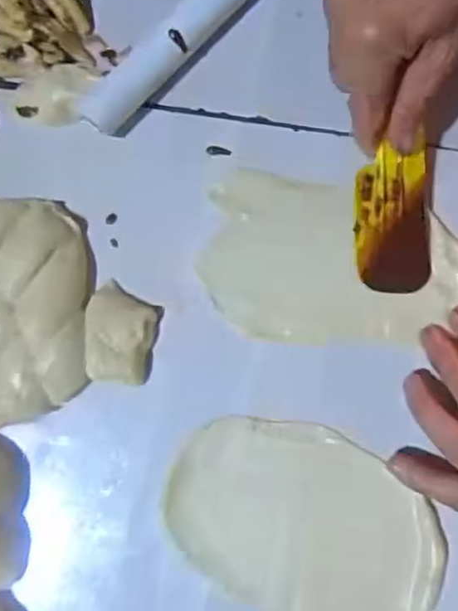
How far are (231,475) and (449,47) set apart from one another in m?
0.242

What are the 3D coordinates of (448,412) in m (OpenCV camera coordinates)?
(0.110, 0.053, 0.329)

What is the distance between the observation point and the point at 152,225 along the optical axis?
15.27 inches

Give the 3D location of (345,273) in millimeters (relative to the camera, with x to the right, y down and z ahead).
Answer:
(67, -18, 368)

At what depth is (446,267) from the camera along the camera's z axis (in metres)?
0.358

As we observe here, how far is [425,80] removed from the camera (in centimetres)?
29.6

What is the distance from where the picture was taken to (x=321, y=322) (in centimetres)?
36.7

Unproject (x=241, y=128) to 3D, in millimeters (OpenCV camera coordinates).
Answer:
(7, -107, 384)

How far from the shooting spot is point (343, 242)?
37.1cm

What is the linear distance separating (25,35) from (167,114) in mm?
95

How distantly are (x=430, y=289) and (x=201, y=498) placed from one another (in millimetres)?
164

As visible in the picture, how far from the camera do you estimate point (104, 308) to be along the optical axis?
368 mm

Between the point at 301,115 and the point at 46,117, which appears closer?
the point at 46,117

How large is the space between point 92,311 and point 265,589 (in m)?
0.166

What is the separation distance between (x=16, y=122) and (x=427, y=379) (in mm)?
277

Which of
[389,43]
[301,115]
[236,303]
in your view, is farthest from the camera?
[301,115]

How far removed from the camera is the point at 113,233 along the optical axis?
0.386 metres

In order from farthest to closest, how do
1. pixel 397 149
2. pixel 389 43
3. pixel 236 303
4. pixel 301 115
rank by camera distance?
pixel 301 115 → pixel 236 303 → pixel 397 149 → pixel 389 43

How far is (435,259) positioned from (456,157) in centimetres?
6.6

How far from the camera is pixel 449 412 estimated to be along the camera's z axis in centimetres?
32.9

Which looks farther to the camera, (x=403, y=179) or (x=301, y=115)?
(x=301, y=115)

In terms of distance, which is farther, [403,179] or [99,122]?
[99,122]

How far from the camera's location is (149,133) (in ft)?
1.267
